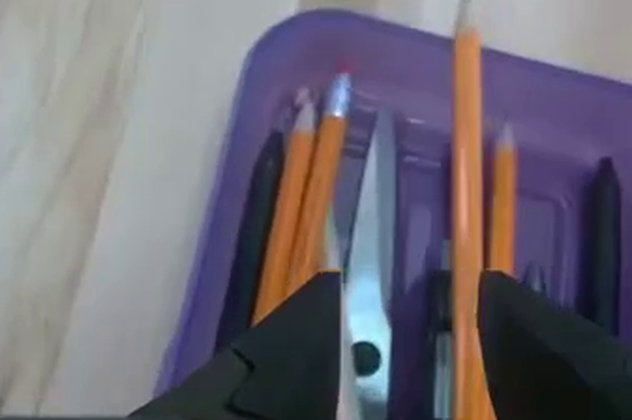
[request] In a swap of the dark pen seen at (x=604, y=240) and the long pencil seen at (x=466, y=186), is the long pencil seen at (x=466, y=186)'s trip across the image toward the left or right?
[reply] right
[request] Reading this photo right to left, which comes first, the dark pen seen at (x=604, y=240) or the long pencil seen at (x=466, y=186)?
[reply] the dark pen
